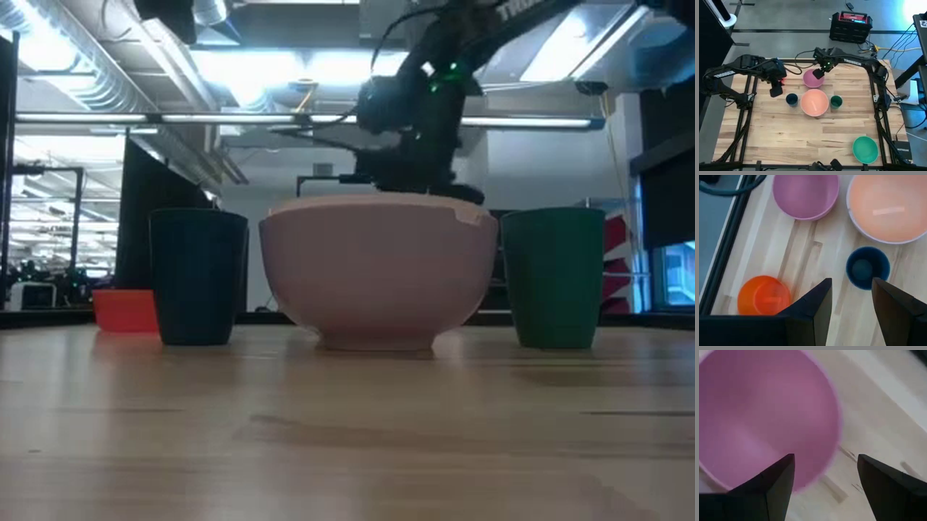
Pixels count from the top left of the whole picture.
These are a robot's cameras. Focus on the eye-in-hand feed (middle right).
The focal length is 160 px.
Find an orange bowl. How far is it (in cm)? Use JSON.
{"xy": [763, 296], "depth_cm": 39.9}
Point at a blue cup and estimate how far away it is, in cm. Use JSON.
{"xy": [867, 267], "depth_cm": 37.6}
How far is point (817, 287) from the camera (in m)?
0.089
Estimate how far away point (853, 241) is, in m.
0.397
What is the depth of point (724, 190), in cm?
131.6
